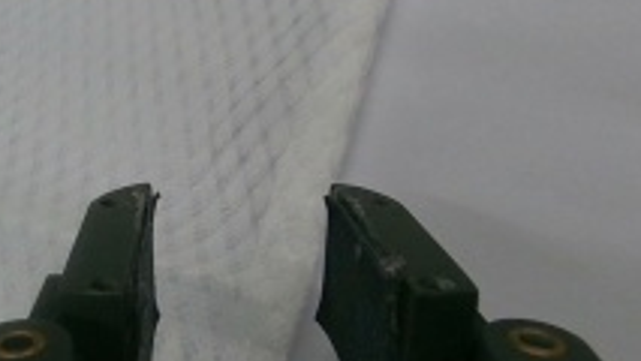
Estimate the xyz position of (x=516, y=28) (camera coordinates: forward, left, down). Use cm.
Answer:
(15.7, -4.2, -3.4)

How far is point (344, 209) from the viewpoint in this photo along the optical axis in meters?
0.093

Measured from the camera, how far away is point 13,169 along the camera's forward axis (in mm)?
148

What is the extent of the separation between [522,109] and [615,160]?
2.0 centimetres

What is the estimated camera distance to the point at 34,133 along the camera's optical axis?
0.506ft

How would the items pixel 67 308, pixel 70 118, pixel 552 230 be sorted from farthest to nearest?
pixel 70 118, pixel 552 230, pixel 67 308

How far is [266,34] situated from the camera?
0.164 metres

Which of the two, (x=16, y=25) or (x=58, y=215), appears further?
(x=16, y=25)

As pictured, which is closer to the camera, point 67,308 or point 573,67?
point 67,308

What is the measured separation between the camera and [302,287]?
11.1 cm

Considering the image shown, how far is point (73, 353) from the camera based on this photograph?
65 mm

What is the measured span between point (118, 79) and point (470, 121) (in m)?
0.084

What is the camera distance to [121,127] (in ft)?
0.499

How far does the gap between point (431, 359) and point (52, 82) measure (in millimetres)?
129

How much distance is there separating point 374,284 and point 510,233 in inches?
2.27

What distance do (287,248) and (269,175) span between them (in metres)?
0.027

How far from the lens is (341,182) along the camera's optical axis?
0.139 metres

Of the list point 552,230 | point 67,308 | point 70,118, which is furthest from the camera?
point 70,118

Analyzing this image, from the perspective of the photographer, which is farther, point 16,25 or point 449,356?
point 16,25

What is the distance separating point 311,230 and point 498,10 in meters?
0.076

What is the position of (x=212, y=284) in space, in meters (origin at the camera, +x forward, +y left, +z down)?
(0.114, 0.019, 0.018)

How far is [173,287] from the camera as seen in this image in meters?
0.117

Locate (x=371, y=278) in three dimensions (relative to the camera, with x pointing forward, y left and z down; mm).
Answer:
(81, -6, 12)
